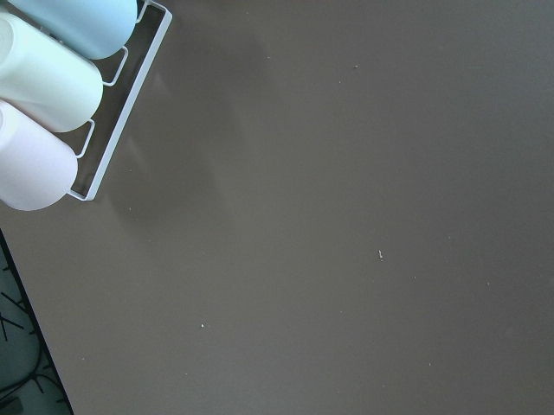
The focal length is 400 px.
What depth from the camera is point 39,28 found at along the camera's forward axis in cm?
32.0

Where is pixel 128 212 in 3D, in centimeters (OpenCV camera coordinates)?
(-16.6, 0.3, 44.9)

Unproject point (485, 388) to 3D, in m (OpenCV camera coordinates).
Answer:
(0.207, 0.179, 0.401)

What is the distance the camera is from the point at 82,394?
18.37 inches

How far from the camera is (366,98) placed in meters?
0.406

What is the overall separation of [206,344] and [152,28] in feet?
1.144

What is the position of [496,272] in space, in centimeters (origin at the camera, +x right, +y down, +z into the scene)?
(21.5, 6.2, 39.5)

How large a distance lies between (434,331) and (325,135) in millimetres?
228

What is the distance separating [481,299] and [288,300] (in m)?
0.192

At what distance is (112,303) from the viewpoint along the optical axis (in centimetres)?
45.6

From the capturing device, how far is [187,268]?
441mm

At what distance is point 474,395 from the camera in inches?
15.84

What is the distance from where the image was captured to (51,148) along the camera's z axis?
33.8 cm

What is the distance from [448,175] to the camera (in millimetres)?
398

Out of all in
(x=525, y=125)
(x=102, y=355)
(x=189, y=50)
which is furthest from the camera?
(x=102, y=355)

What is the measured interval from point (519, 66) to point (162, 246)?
0.406 metres

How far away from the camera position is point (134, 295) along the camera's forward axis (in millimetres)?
452

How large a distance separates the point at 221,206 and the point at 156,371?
0.201 m

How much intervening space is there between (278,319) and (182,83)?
0.274 m

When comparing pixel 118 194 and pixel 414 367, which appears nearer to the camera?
pixel 414 367

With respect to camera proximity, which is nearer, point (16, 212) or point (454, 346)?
point (454, 346)

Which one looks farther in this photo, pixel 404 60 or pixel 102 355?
pixel 102 355

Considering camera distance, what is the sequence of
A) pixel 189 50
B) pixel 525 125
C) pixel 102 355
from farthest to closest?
pixel 102 355, pixel 189 50, pixel 525 125
